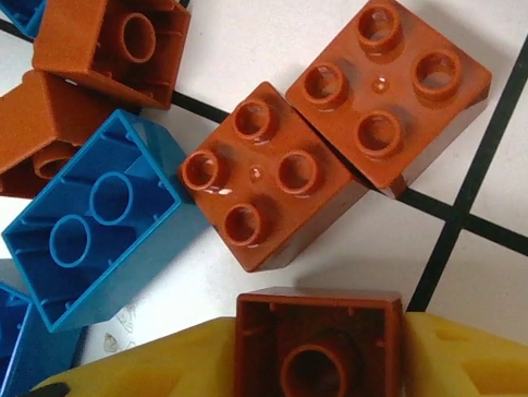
Suppose the robot picks up the orange-brown brick near x=392, y=91, then the blue brick near x=113, y=216. Which way does its hand move between the picks, left or right?
A: right B: left
Answer:
B
In Hebrew reading order, which of the orange brick near x=111, y=34 or the orange-brown brick near x=392, y=91 would be read last?
A: the orange brick B: the orange-brown brick
Answer:
A
Would shifting the gripper slightly rightward, as seen by the camera, bring it nearer to the blue brick near x=113, y=216?
A: no B: yes
Answer:
A
Were the photo reflected across its horizontal midline, where would the orange brick near x=111, y=34 end up, left or right?
A: right B: left
Answer:
B
